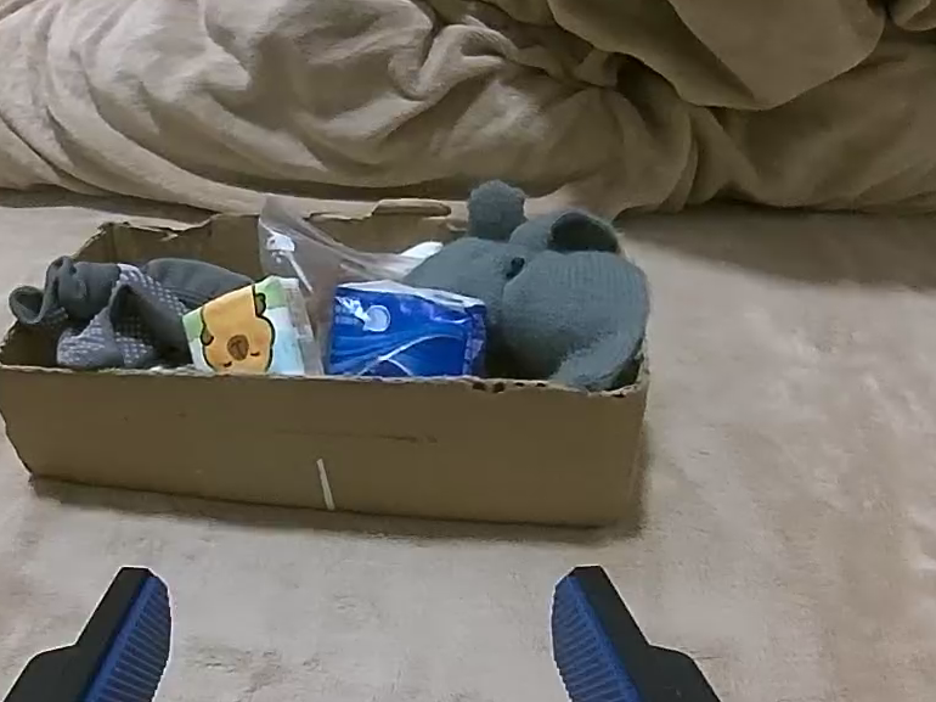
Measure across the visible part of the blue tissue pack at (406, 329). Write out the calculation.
Physical size ≈ 5.8 cm
Opposite edges: (331, 326), (484, 334)
Apparent size = √((484 - 331)² + (334 - 326)²) = 153 px
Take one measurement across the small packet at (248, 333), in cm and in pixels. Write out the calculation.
Physical size ≈ 4.8 cm
Opposite edges: (189, 347), (309, 320)
Apparent size = √((309 - 189)² + (347 - 320)²) = 123 px
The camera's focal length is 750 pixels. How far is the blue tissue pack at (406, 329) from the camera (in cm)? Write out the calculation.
Distance = focal length × physical size / apparent size = 750 × 5.8 / 153 = 28.4 cm
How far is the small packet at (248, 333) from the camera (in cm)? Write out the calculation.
Distance = focal length × physical size / apparent size = 750 × 4.8 / 123 = 29.3 cm
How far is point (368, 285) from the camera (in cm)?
28.4
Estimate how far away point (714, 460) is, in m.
0.28
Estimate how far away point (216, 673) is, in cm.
23.8
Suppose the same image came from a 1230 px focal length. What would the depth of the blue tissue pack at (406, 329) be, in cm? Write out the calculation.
Distance = focal length × physical size / apparent size = 1230 × 5.8 / 153 = 46.6 cm
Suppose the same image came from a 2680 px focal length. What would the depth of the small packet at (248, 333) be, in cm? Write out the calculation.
Distance = focal length × physical size / apparent size = 2680 × 4.8 / 123 = 104.6 cm
